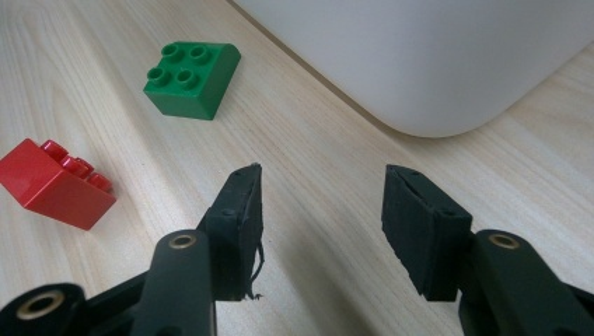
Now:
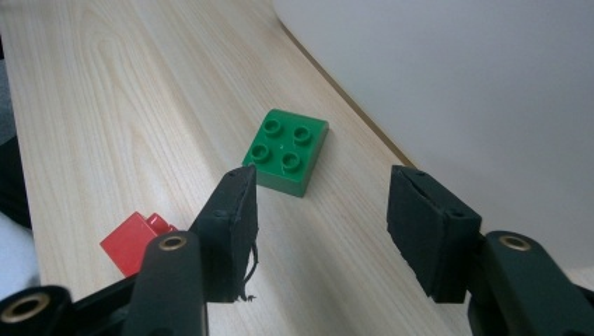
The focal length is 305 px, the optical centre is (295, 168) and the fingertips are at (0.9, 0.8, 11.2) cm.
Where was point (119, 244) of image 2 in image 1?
[9, 166]
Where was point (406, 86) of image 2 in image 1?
out of view
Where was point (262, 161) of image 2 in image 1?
[161, 83]
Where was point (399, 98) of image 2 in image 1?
out of view
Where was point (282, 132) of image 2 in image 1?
[182, 56]
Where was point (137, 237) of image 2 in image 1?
[28, 159]
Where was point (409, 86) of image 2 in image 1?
out of view
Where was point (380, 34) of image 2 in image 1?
out of view
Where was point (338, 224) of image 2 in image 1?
[245, 138]
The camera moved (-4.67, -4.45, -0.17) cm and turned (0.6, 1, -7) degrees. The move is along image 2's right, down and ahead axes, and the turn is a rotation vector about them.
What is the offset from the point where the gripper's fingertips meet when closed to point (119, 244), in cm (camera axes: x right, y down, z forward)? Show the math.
Match in image 1: (9, 166)
Lens distortion: small
Corrected for the turn = (9, 166) rotated by (-0.6, -1, 7) degrees = (1, 133)
Parallax in x = 1 - 119 = -118 px
Pixels from centre = 1 - 295 = -294 px
Depth = (focal length * move right - pixels from centre * move ahead) / parallax = (305 * (-4.67) - (-294) * (-0.17)) / (-118) = (-1424.35 - 49.98) / (-118) = -1474.33 / (-118) = 12.5 cm
Right of the camera = (x - centre x) * depth / focal length = (119 - 295) * 12.5 / 305 = -7.2 cm
Down from the camera = (y - centre y) * depth / focal length = (244 - 168) * 12.5 / 305 = 3.1 cm
From the fingertips = (right, down, depth) - fingertips = (-7.2, 3.1, 12.5) - (0.9, 0.8, 11.2) = (-8.1, 2.3, 1.3) cm
Between the fingers? no
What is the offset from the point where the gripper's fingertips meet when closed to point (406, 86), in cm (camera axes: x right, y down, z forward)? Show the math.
Match in image 1: out of view, so can't triangulate
Estimated depth ~ 12.6 cm
Right of the camera = (x - centre x) * depth / focal length = (406 - 295) * 12.6 / 305 = 4.6 cm
Down from the camera = (y - centre y) * depth / focal length = (86 - 168) * 12.6 / 305 = -3.4 cm
From the fingertips = (right, down, depth) - fingertips = (4.6, -3.4, 12.6) - (0.9, 0.8, 11.2) = (3.7, -4.2, 1.4) cm
Between the fingers? no
